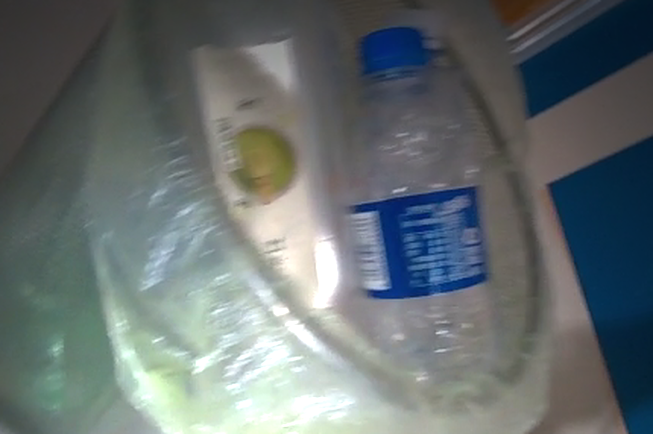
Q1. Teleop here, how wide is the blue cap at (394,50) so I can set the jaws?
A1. Looks like 1.7 centimeters.

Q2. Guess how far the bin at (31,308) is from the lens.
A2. It's about 30.7 centimeters away.

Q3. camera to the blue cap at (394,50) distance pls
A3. I'd estimate 25.1 centimeters.

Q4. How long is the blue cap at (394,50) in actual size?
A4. I'd guess 2.6 centimeters.

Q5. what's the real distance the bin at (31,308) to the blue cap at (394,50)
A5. Around 22.6 centimeters, point to point.

